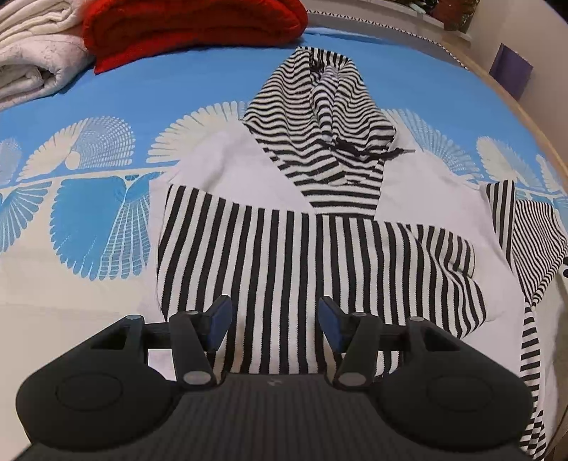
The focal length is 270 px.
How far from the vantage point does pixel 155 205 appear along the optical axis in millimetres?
281

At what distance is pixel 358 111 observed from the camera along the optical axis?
0.396 meters

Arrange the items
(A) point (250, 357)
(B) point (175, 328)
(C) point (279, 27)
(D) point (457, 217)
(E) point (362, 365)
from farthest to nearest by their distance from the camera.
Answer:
(C) point (279, 27)
(D) point (457, 217)
(A) point (250, 357)
(B) point (175, 328)
(E) point (362, 365)

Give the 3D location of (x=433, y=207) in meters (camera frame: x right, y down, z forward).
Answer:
(0.214, -0.040, 0.317)

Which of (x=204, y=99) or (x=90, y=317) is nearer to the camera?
(x=90, y=317)

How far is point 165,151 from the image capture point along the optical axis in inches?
13.80

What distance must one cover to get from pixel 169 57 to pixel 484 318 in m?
0.816

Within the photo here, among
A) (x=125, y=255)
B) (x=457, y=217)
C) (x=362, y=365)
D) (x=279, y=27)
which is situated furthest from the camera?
(x=279, y=27)

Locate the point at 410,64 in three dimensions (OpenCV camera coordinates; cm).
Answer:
(41.9, -54.2, 62.2)

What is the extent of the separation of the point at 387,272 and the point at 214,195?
0.212m

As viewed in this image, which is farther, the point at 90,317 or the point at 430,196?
the point at 430,196

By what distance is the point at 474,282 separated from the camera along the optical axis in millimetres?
262

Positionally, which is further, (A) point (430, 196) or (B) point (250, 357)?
(A) point (430, 196)

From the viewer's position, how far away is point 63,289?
23.6cm

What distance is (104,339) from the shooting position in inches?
2.81

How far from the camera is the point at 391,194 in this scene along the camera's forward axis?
0.323 m

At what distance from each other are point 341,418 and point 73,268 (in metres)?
0.331

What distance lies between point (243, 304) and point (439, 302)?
8.38 inches

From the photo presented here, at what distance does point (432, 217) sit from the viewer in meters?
0.309

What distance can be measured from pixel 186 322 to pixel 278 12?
687mm

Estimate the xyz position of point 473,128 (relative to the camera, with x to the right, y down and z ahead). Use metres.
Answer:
(0.481, -0.266, 0.477)

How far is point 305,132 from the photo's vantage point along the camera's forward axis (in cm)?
36.2

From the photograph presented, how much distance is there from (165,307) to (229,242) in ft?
0.304
